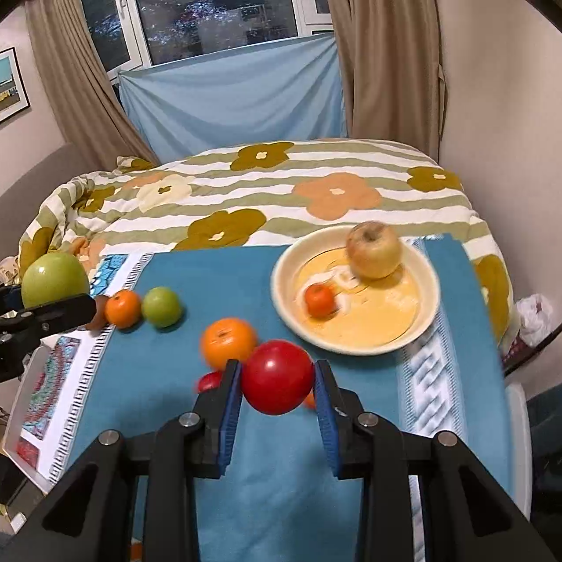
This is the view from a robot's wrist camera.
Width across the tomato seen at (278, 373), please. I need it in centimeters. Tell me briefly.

Best guess: 2.7 centimeters.

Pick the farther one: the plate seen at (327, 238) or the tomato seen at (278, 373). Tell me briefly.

The plate is further away.

